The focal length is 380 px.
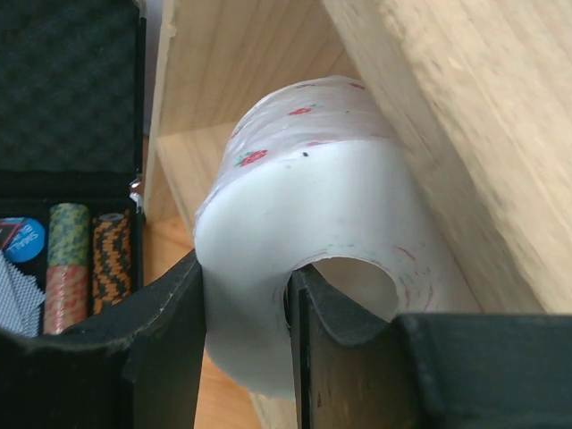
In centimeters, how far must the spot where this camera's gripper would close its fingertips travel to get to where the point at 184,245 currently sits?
34.7

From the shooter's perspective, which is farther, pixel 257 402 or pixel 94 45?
pixel 94 45

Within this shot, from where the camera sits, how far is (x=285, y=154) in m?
0.104

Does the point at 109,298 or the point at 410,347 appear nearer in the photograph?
the point at 410,347

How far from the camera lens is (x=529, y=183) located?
0.250 feet

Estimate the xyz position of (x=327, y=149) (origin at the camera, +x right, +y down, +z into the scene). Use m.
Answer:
(0.011, -0.017, 0.101)

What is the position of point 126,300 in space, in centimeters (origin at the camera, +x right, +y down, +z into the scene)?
(-3.9, 2.1, 9.1)

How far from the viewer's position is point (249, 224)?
0.364 ft

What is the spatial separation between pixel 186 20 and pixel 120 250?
11.54 inches

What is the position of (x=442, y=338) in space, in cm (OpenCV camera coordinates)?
(1.4, 1.1, 3.4)

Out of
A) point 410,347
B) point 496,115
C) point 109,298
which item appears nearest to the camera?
point 410,347

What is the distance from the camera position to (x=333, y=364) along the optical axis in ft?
0.191

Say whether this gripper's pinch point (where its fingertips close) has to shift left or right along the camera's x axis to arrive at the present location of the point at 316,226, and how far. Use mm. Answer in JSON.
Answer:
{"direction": "right", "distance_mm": 23}

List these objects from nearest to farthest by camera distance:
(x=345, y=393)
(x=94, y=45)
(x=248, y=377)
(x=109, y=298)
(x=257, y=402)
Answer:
(x=345, y=393) < (x=248, y=377) < (x=257, y=402) < (x=94, y=45) < (x=109, y=298)

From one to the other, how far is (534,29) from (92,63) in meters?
0.358

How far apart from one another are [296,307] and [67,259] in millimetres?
354

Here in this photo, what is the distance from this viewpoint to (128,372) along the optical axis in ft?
0.197

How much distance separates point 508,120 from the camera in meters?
0.080

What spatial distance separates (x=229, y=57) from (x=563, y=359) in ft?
0.742

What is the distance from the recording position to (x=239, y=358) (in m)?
0.136

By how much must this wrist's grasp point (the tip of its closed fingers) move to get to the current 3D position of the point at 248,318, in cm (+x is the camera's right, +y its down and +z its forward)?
(0.2, 1.7, -2.2)

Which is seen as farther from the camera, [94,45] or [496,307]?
[94,45]

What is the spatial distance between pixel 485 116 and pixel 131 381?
0.082 meters

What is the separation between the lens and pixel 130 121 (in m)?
0.394

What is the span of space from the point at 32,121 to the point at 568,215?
16.89 inches

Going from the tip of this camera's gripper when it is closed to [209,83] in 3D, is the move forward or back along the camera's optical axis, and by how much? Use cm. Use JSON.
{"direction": "forward", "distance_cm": 9.3}

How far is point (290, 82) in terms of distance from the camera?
10.99 inches
